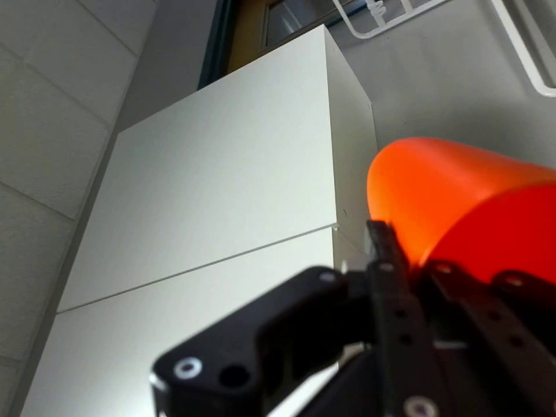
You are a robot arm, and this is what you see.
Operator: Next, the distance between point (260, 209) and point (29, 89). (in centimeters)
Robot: 118.8 centimeters
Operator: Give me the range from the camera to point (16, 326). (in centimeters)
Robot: 133.3 centimeters
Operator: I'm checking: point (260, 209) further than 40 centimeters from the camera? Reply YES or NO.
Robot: YES
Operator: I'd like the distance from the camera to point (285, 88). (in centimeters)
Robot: 103.2 centimeters
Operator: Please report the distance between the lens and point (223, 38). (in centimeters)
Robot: 184.0 centimeters
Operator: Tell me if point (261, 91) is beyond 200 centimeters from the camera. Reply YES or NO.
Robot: NO
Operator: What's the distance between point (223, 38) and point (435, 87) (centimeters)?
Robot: 106.6 centimeters
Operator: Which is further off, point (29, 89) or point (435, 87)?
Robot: Point (29, 89)
